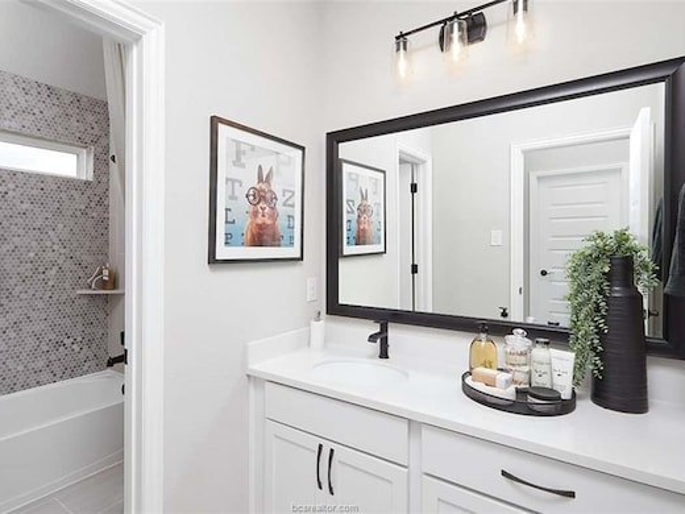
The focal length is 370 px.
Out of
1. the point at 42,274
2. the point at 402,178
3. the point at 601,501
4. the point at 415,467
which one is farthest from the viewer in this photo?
the point at 42,274

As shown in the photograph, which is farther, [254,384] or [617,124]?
[254,384]

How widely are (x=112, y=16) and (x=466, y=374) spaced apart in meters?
1.68

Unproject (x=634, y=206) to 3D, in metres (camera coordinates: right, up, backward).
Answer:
(0.99, 0.17, -1.32)

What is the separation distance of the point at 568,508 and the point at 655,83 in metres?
1.33

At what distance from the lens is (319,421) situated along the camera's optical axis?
4.52 ft

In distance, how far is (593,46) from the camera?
139 cm

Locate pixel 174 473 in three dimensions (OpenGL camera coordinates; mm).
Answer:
(-604, -776, -1308)

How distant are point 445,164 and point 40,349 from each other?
2.97 m

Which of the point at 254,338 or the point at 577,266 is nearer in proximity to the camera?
the point at 577,266

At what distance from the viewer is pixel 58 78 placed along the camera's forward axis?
8.46 ft

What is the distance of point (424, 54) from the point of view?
1.72m

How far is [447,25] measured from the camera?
5.29 ft

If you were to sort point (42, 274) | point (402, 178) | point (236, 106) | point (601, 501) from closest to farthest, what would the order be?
point (601, 501) < point (236, 106) < point (402, 178) < point (42, 274)

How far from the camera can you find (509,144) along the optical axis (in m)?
1.56

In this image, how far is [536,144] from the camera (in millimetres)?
1502

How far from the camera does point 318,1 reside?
6.59ft

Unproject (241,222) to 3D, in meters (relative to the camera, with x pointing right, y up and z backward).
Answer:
(-0.42, 0.15, -1.54)

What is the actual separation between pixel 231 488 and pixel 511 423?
1146mm

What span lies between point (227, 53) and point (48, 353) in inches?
99.4

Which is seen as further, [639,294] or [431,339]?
[431,339]

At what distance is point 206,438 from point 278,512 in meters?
0.43

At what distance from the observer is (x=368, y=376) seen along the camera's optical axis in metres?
1.71
